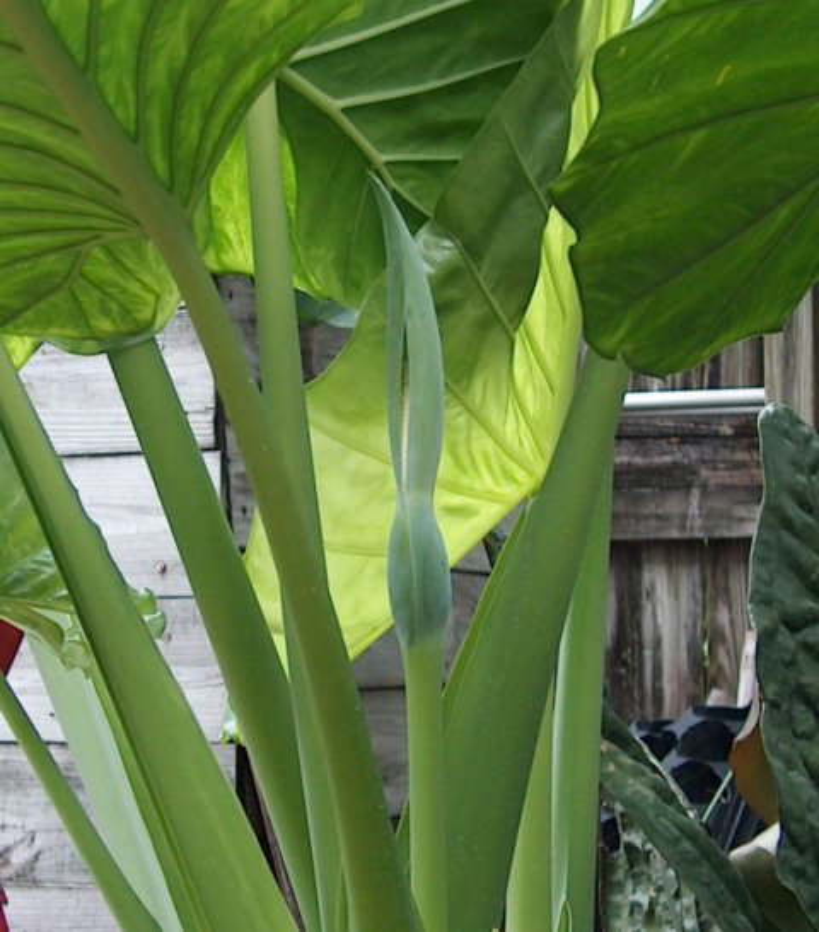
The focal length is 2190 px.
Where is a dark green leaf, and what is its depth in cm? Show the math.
Position in the image: (679, 840)
Opposite edges: (601, 745), (753, 929)
Size in the image = √((753 − 601)² + (929 − 745)²) = 239 px
True size ≈ 23.6 cm
Depth = focal length × true size ÷ size in the image = 2190 × 23.6 ÷ 239 = 216.3 cm
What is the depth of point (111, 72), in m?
1.653
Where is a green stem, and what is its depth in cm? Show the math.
Position in the image: (304, 495)
Opposite edges: (256, 106), (359, 926)
Size in the image = √((359 − 256)² + (926 − 106)²) = 826 px
True size ≈ 74.9 cm
Depth = focal length × true size ÷ size in the image = 2190 × 74.9 ÷ 826 = 198.6 cm
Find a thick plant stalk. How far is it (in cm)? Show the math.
Position in the image: (534, 844)
Opposite edges: (524, 931), (553, 690)
Size in the image = √((553 − 524)² + (931 − 690)²) = 243 px
True size ≈ 22.8 cm
Depth = focal length × true size ÷ size in the image = 2190 × 22.8 ÷ 243 = 205.5 cm
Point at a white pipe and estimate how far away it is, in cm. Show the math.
Position in the image: (697, 401)
Opposite edges: (625, 403), (763, 400)
Size in the image = √((763 − 625)² + (403 − 400)²) = 138 px
True size ≈ 25.7 cm
Depth = focal length × true size ÷ size in the image = 2190 × 25.7 ÷ 138 = 407.8 cm
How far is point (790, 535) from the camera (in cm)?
217.3
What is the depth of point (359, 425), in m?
2.263
